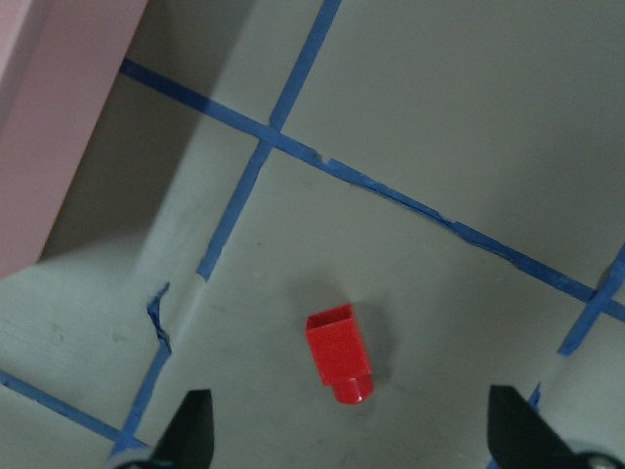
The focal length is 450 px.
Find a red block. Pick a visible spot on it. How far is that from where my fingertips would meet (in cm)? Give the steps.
Where the fingertips would meet: at (349, 401), depth ≈ 16.0 cm
Red block: at (333, 334), depth ≈ 27.0 cm
Ahead = object depth - fingertip depth = 27.0 - 16.0 = 11.0 cm
Right of the fingertips ≈ -0.2 cm
Down from the fingertips ≈ 0.2 cm
Distance = √(ahead² + right² + down²) = √(11.0² + (-0.2)² + 0.2²) = 11.0 cm
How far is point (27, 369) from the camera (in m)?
0.32
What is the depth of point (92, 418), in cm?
32.1
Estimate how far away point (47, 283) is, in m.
0.31
